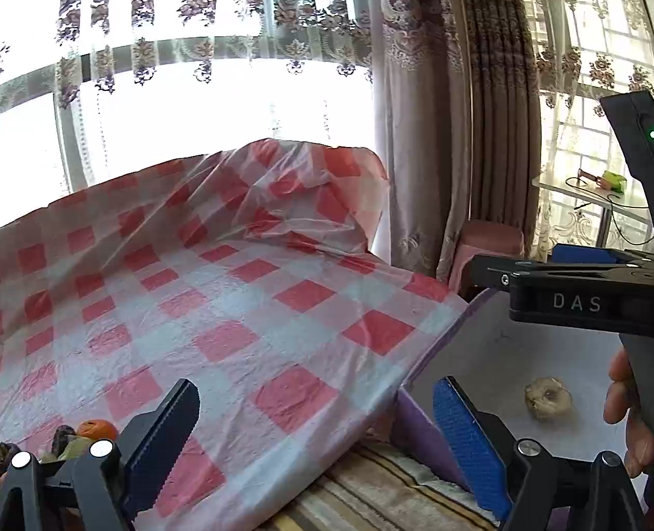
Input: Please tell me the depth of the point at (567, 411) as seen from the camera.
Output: about 262 mm
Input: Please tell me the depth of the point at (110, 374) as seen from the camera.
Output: about 262 mm
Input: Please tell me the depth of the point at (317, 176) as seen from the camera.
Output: about 448 mm
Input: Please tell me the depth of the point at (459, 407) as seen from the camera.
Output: about 88 mm
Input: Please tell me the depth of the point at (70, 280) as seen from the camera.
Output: about 437 mm
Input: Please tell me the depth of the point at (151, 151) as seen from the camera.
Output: about 636 mm
